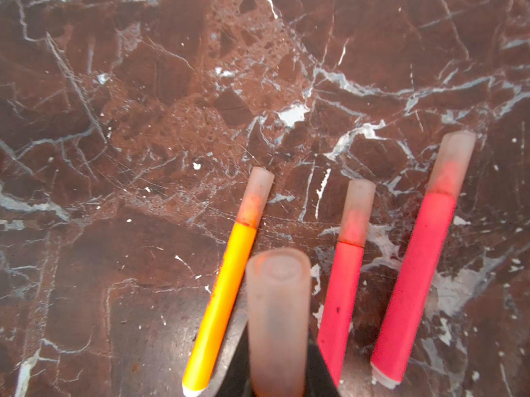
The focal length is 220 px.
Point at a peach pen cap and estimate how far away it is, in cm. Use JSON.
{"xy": [360, 193], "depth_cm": 13.0}
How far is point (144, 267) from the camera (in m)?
0.16
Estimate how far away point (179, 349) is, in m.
0.15
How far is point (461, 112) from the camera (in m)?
0.14
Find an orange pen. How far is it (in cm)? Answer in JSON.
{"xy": [197, 375], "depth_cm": 13.1}
